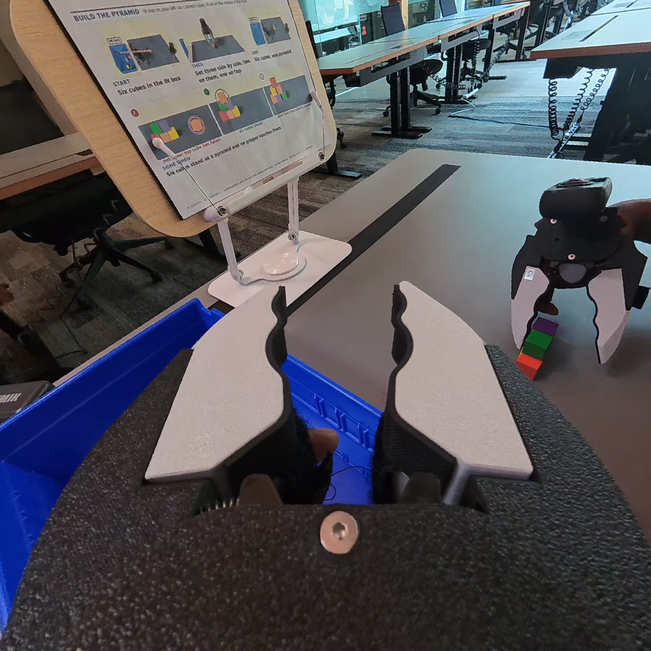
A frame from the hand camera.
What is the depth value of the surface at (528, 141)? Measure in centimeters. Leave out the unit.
254.2
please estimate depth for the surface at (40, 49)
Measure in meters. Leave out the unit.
0.271
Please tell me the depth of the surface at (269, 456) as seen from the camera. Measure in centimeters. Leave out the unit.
7.3
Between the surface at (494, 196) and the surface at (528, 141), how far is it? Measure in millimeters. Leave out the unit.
2688
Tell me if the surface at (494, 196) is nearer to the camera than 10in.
no
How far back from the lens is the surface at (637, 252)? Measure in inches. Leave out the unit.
11.0
